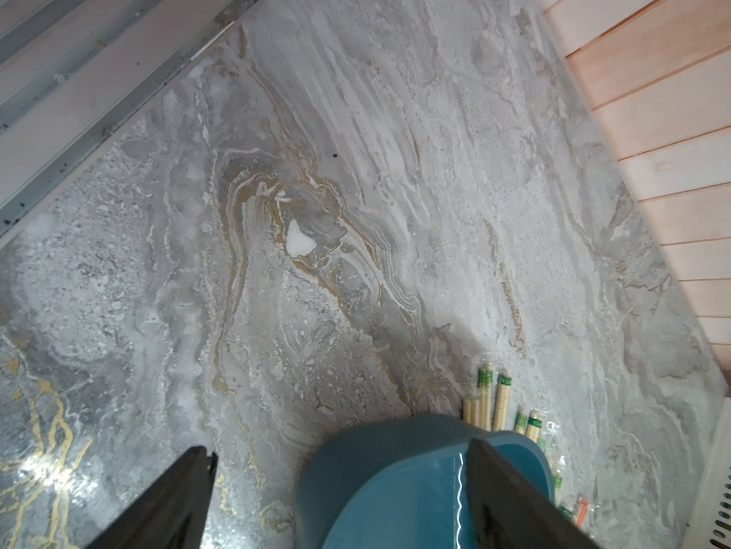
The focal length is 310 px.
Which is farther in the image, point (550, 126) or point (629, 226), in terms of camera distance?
point (629, 226)

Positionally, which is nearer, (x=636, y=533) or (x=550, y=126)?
(x=550, y=126)

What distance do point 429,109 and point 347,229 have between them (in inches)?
4.39

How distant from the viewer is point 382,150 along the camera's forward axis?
0.22m

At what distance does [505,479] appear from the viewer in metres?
0.07

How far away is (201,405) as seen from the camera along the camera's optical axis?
0.16 meters

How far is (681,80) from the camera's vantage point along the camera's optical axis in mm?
317

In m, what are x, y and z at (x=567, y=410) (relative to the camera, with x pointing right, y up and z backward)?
(0.195, -0.124, -0.318)

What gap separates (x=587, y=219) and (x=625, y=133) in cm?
11.6

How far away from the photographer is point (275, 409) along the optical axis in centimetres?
17.9

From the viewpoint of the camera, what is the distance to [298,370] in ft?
0.61

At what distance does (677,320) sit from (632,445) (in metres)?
0.17

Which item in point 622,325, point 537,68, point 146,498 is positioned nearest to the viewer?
point 146,498

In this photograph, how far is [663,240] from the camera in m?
0.44

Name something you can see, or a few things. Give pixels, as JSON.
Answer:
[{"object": "box", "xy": [396, 479]}]

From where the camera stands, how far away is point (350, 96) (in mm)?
205

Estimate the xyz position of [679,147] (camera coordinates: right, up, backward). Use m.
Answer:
(0.325, 0.124, -0.357)

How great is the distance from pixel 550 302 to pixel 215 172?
302 mm
